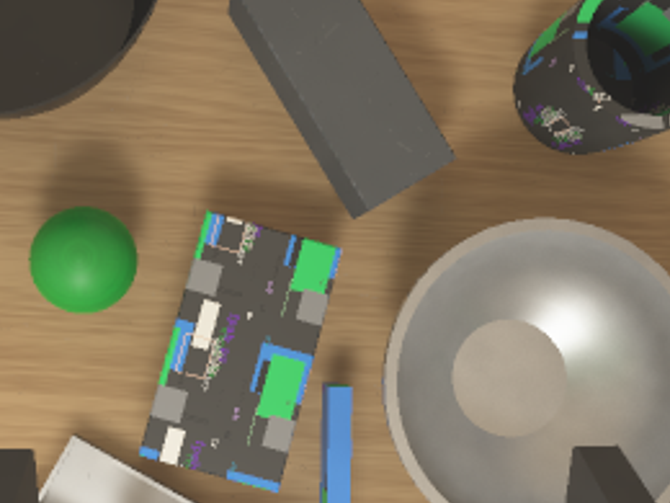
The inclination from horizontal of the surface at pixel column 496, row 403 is 0°.
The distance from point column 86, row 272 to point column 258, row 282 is 3 inches.
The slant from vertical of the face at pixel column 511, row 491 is 45°.
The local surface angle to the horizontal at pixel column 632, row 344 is 49°.
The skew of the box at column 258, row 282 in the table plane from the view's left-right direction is 75°.
